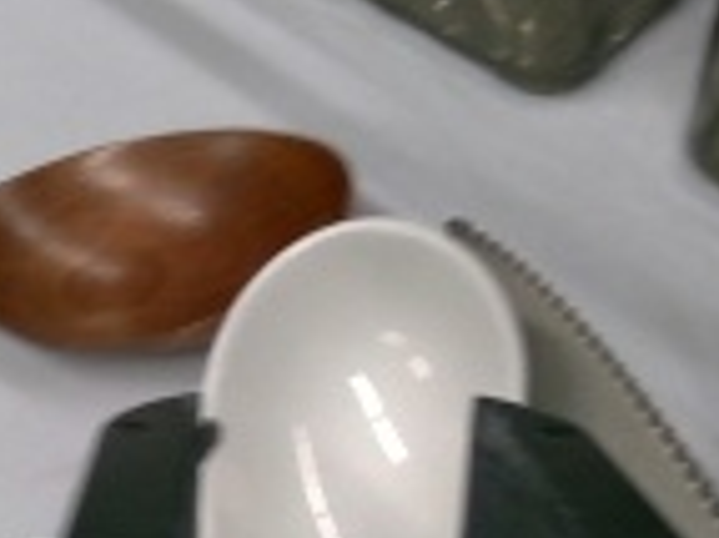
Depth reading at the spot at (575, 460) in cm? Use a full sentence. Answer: Along the camera's viewing axis, the spot at (575, 460) is 8.8 centimeters out.
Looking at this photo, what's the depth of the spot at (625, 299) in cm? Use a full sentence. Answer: The spot at (625, 299) appears at a camera distance of 16.8 centimeters.
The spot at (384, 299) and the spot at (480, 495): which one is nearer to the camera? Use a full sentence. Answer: Between the spot at (480, 495) and the spot at (384, 299), the nearer to the camera turns out to be the spot at (480, 495).
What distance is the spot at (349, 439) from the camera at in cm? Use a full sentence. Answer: The depth of the spot at (349, 439) is 14.2 centimeters.
